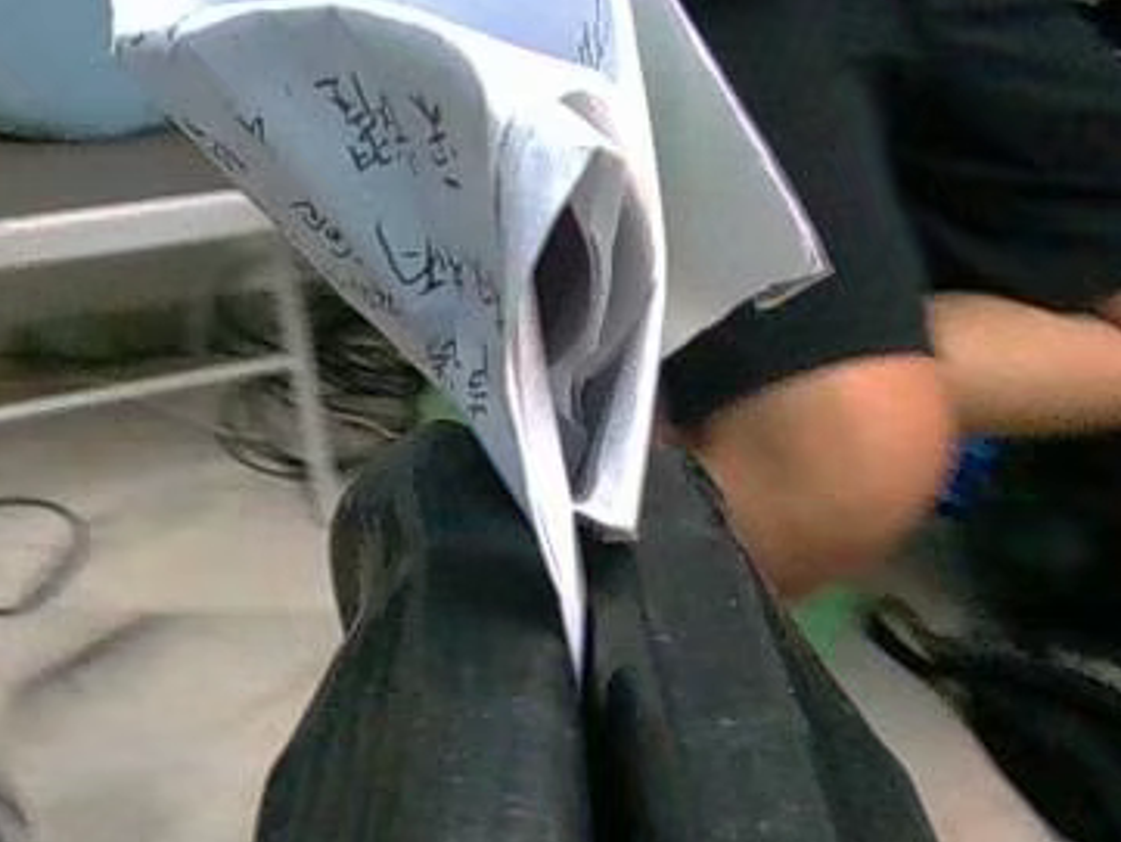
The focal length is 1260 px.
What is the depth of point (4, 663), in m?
1.105
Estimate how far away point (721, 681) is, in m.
0.064
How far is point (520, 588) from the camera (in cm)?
6.8
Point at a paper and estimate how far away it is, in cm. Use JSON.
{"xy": [510, 225], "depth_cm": 7.3}
